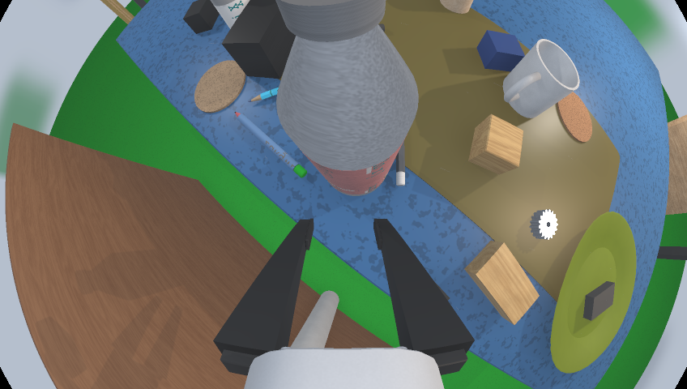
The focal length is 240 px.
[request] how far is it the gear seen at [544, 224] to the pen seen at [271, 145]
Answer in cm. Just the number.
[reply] 33.0
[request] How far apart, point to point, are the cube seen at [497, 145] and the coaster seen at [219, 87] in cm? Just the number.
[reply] 34.8
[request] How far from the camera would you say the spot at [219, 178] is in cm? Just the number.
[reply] 116.6
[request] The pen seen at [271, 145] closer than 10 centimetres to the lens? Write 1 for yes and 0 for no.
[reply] 0
